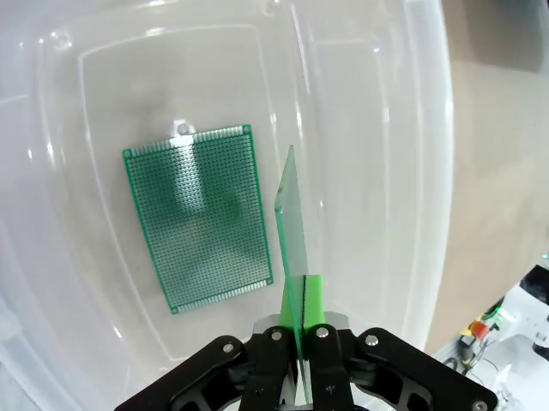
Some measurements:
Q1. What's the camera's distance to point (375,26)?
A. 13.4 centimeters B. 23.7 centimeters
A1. A

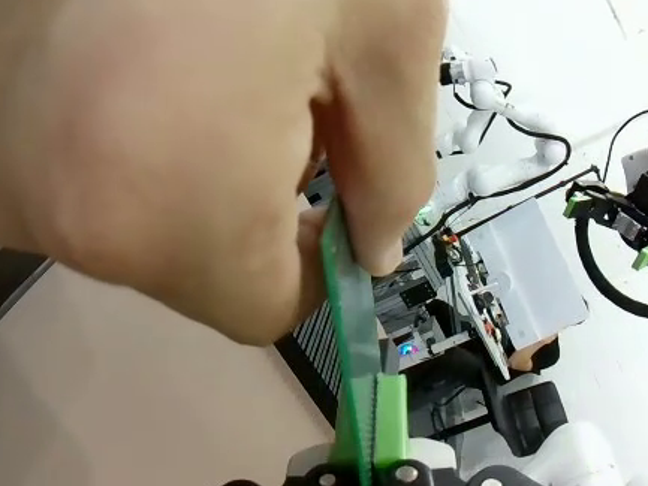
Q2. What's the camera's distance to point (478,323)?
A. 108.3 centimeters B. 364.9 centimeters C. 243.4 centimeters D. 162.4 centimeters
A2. C

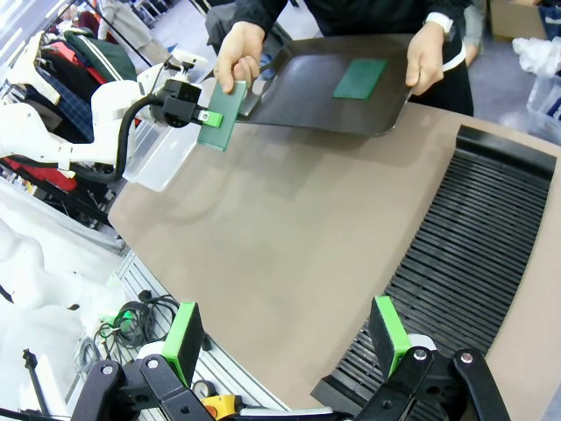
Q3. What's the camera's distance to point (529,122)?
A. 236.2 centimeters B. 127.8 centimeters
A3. B

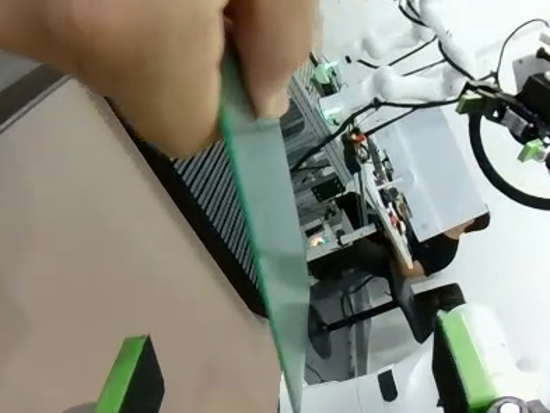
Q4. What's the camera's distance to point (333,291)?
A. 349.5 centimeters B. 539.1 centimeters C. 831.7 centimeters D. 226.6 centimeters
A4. A

